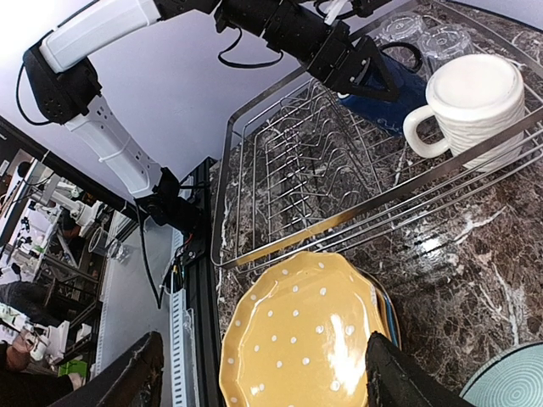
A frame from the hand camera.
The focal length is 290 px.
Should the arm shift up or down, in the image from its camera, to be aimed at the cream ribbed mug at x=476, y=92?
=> up
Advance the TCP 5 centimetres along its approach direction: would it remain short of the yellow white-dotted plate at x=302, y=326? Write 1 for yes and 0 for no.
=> 1
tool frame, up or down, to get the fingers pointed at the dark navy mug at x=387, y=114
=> up
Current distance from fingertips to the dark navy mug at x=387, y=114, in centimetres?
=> about 29.8 centimetres
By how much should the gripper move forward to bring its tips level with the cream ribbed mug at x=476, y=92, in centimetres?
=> about 15.8 centimetres
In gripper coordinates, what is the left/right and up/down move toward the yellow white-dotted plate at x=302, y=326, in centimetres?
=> right: 3.6 centimetres, then down: 13.1 centimetres
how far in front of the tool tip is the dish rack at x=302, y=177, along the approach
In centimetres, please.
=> about 38.2 centimetres
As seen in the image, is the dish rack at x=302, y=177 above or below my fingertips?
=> above
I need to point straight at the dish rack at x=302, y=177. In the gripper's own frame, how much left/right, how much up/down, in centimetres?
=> right: 6.1 centimetres, then down: 7.7 centimetres
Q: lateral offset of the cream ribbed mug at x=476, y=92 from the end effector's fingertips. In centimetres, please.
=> right: 18.7 centimetres
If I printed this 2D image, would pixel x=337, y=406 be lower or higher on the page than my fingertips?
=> lower
